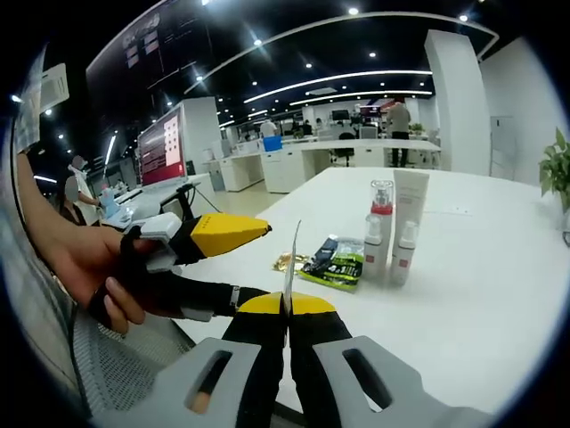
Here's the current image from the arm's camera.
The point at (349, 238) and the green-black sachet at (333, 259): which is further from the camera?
the point at (349, 238)

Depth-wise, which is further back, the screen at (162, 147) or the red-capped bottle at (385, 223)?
the screen

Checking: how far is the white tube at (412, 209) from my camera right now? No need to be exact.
roughly 0.24 metres

